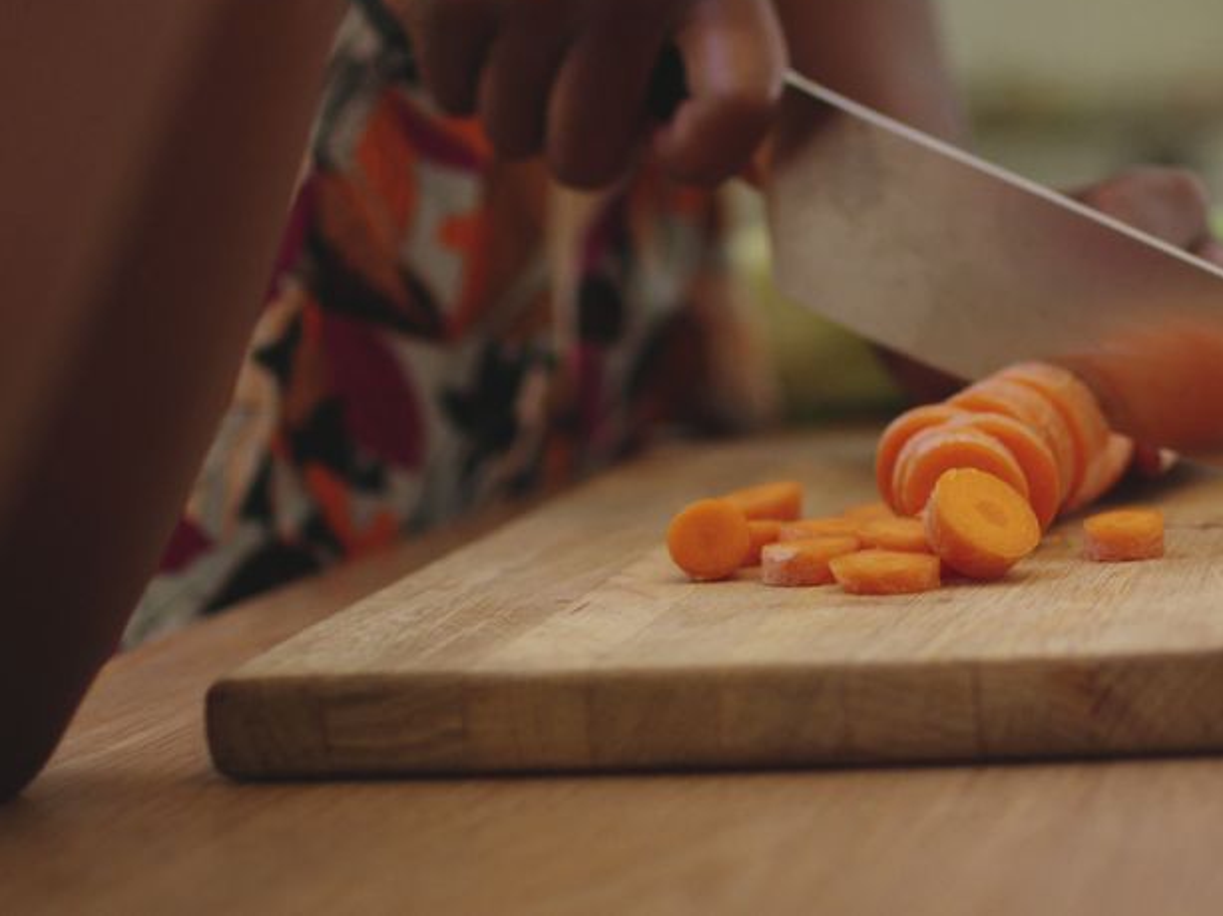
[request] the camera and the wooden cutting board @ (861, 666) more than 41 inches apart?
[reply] No
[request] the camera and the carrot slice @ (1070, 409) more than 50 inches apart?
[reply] No
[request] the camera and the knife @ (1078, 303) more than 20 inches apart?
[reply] Yes
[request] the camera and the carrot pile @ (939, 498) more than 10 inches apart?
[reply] Yes
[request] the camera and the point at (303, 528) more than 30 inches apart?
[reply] Yes
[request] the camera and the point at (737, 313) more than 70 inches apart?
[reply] No
